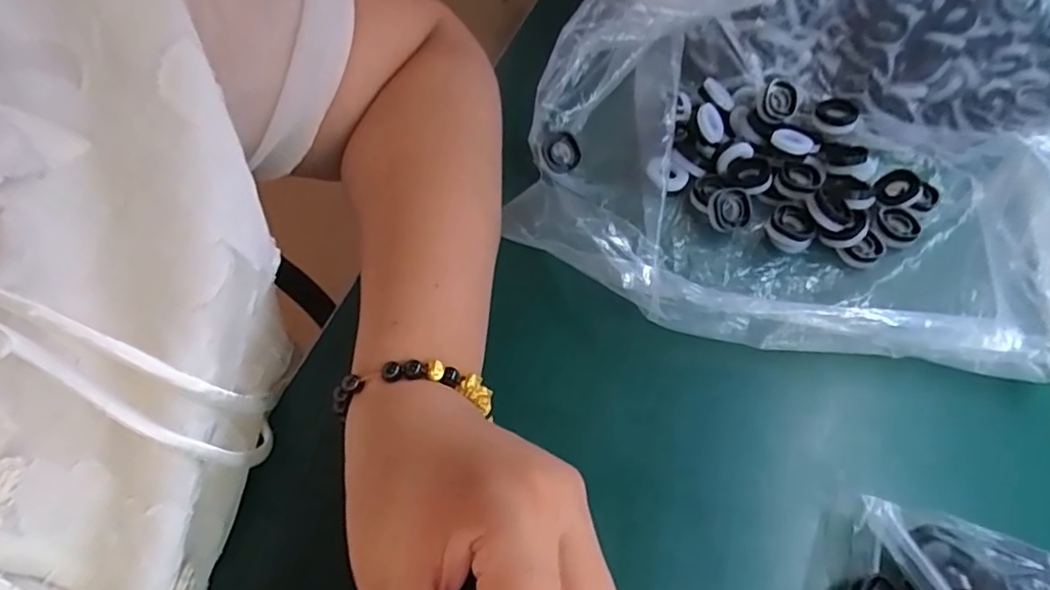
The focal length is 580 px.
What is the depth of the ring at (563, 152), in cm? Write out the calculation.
Edges: (561, 131), (561, 174)
Actual size ≈ 2.8 cm
Size in the image = 174 - 131 = 43 px
Distance = focal length · actual size / size in the image = 580 · 2.8 / 43 = 37.8 cm
